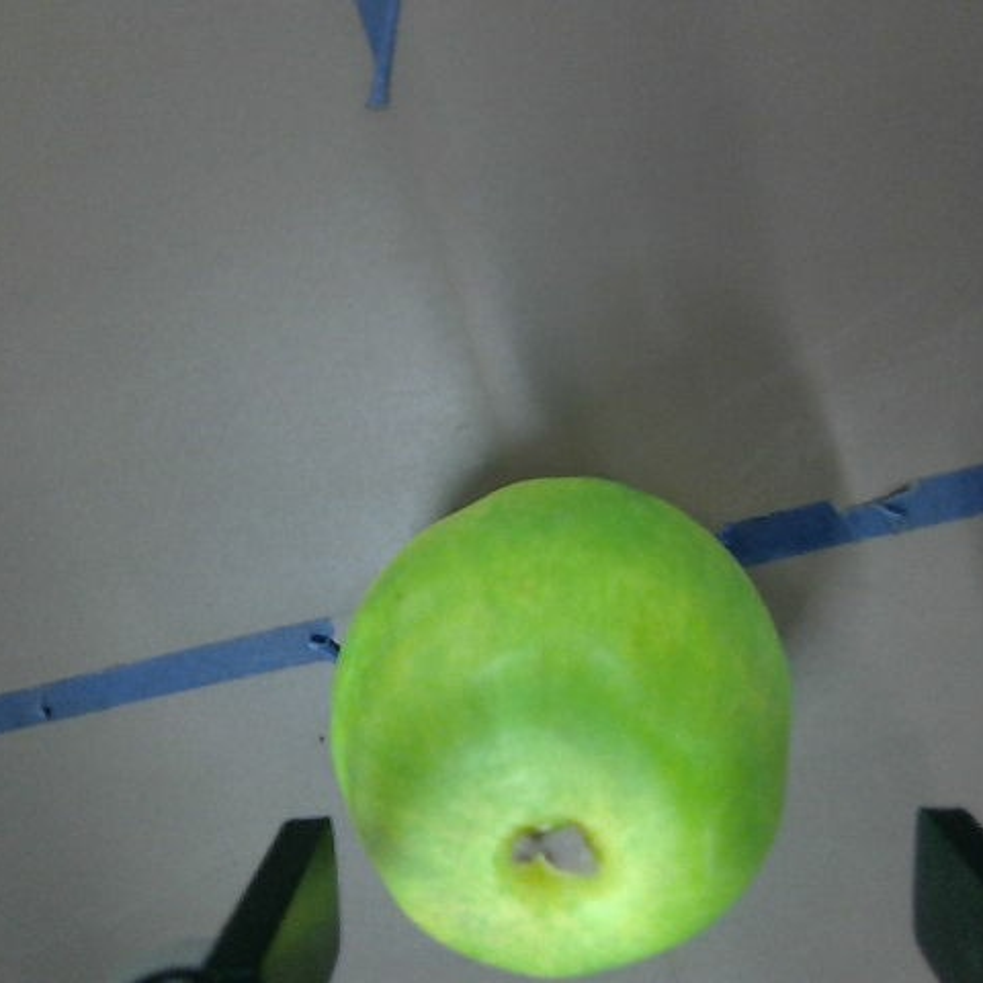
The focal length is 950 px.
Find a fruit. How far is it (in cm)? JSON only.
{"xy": [562, 715], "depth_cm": 13.4}
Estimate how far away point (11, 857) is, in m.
0.248
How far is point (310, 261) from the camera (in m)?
0.183
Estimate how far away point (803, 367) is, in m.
0.175
